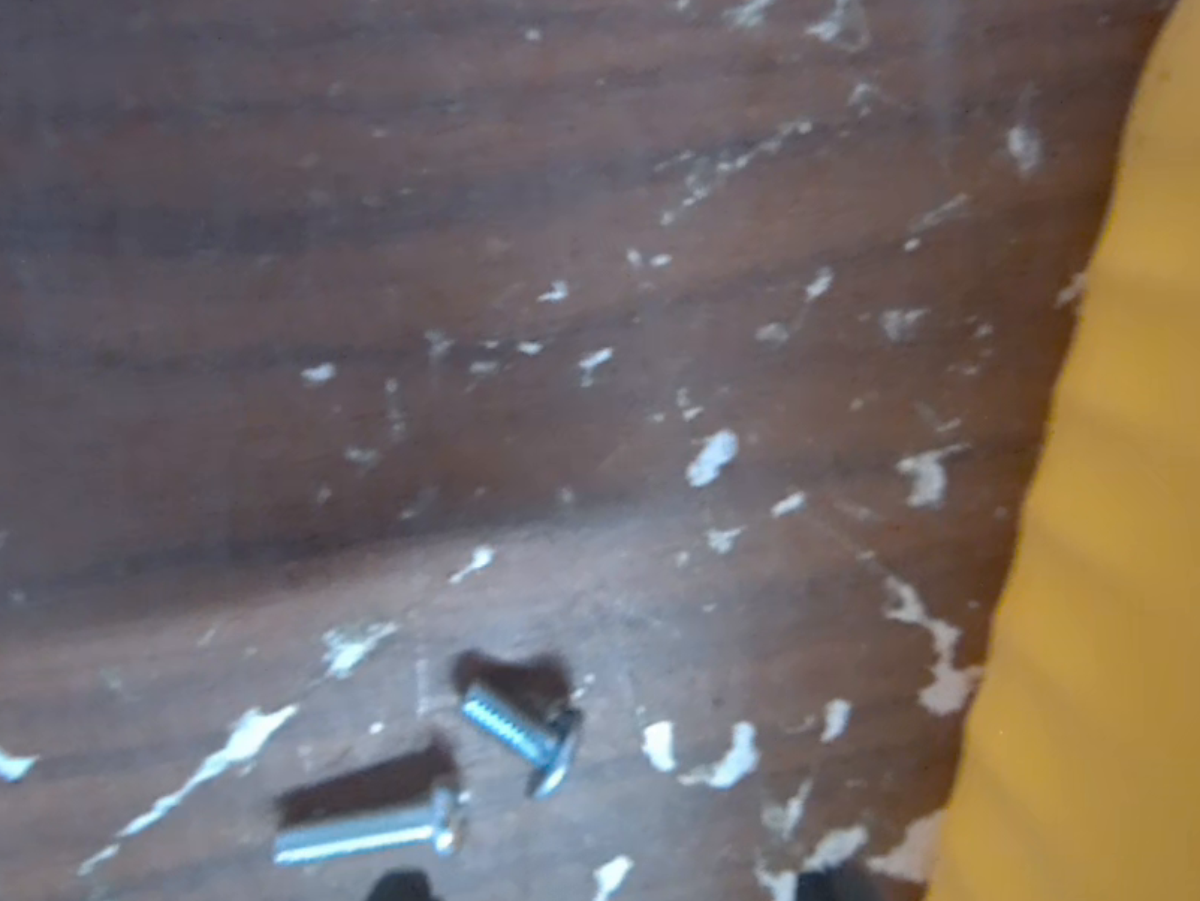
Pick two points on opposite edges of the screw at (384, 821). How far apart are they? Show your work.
Real span ≈ 2.3 cm
Edge pixels: (282, 829), (460, 816)
Span in pixels = √((460 - 282)² + (829 - 816)²) = 178 px
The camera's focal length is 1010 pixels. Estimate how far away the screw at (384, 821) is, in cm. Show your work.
Depth = focal length × real span / span in pixels = 1010 × 2.3 / 178 = 13.1 cm
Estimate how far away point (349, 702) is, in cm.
12.9
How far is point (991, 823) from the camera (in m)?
0.132
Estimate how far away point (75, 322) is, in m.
0.113
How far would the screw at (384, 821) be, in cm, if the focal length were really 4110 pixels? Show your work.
Depth = focal length × real span / span in pixels = 4110 × 2.3 / 178 = 53.1 cm
